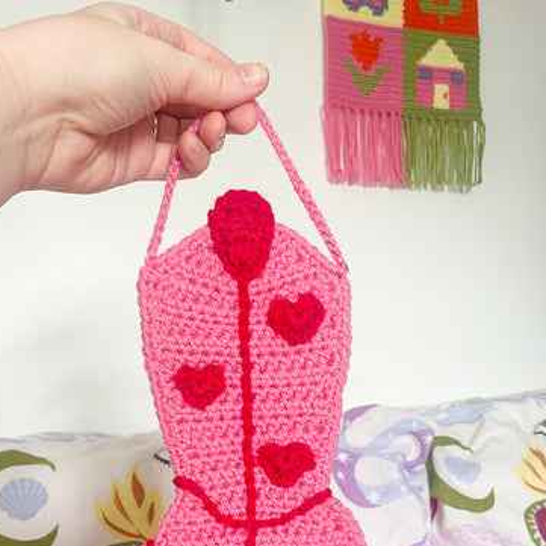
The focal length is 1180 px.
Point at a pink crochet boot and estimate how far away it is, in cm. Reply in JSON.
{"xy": [236, 460], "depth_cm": 62.4}
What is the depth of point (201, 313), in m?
0.615
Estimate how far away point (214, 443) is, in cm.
62.3
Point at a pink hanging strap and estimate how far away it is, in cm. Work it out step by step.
Pixel: (291, 174)
Opposite edges: (165, 188), (313, 198)
Apparent size = sqrt((313 - 165)**2 + (198 - 188)**2) = 148 px
Real size ~ 7.7 cm
Distance = focal length * real size / apparent size = 1180 * 7.7 / 148 = 61.4 cm
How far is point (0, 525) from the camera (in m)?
0.854
